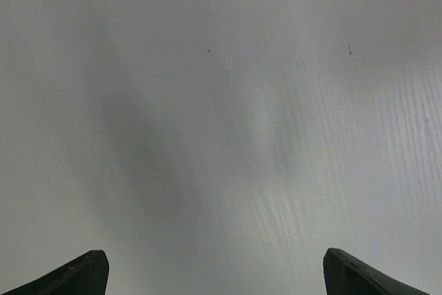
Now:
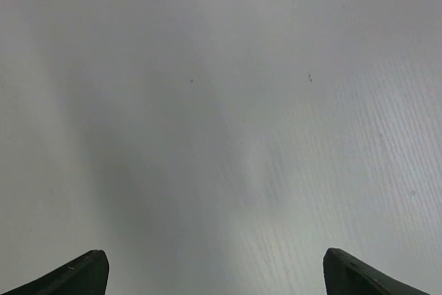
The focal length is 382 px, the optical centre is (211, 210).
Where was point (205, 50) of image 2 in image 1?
[228, 13]
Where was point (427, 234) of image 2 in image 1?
out of view
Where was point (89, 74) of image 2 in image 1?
[90, 40]
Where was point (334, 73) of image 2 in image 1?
[379, 46]
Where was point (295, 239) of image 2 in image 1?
[320, 233]
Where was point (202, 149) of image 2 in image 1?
[221, 132]
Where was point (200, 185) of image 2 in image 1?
[216, 172]
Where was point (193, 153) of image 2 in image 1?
[210, 136]
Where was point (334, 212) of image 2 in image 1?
[365, 206]
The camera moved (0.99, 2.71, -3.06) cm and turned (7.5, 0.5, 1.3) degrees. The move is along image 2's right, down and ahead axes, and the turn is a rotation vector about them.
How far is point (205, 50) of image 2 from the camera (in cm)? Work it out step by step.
Match in image 1: (228, 13)
Lens distortion: small
Corrected for the turn = (228, 13) rotated by (-7.5, -0.5, -1.3) degrees = (220, 72)
Parallax in y = 72 − 50 = 22 px
Pixels from centre = 72 − 210 = -138 px
Depth = (focal length × move down − pixels from centre × move ahead) ÷ parallax = (382 × 2.71 − (-138) × (-3.06)) ÷ 22 = (1035.22 − 422.28) ÷ 22 = 612.94 ÷ 22 = 27.9 cm
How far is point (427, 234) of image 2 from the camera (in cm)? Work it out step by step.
Match in image 1: out of view, so can't triangulate
Depth by eye ≈ 29.0 cm
